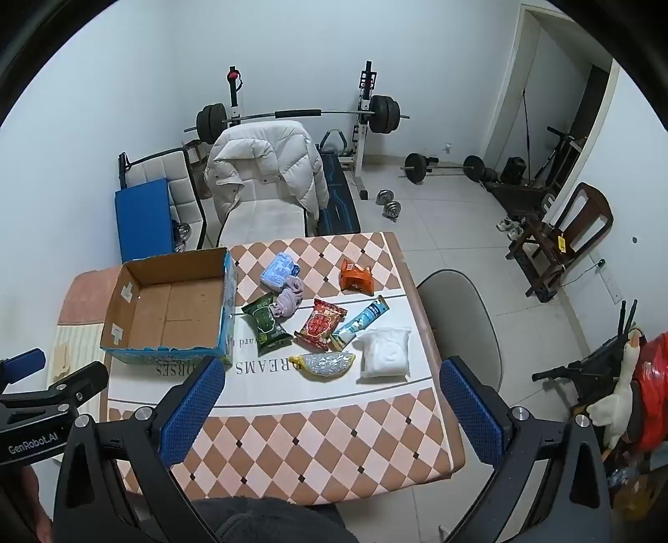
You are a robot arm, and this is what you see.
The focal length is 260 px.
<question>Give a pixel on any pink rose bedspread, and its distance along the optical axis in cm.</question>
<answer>The camera can't see the pink rose bedspread from here.</answer>
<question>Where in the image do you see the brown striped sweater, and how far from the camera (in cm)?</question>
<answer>I don't see a brown striped sweater.</answer>
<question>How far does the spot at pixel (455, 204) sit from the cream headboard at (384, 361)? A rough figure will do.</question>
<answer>I don't see a cream headboard.</answer>
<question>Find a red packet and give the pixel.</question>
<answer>(320, 324)</answer>
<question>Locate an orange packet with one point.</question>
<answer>(355, 276)</answer>
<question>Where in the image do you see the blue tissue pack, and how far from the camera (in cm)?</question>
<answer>(278, 270), 65 cm</answer>
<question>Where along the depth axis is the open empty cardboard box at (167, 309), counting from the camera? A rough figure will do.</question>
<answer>59 cm</answer>
